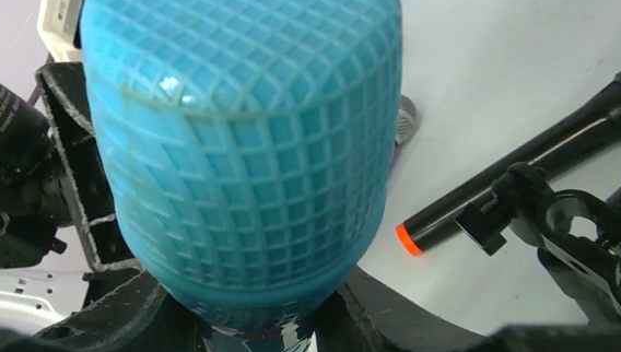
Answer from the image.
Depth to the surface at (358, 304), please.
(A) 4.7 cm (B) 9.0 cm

B

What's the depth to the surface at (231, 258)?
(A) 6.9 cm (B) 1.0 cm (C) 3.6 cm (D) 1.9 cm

A

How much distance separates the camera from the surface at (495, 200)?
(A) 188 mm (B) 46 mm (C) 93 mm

A

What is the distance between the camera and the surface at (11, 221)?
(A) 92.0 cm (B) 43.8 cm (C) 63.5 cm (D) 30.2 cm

D

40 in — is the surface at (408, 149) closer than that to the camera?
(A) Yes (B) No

A

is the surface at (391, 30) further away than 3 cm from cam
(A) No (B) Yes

B

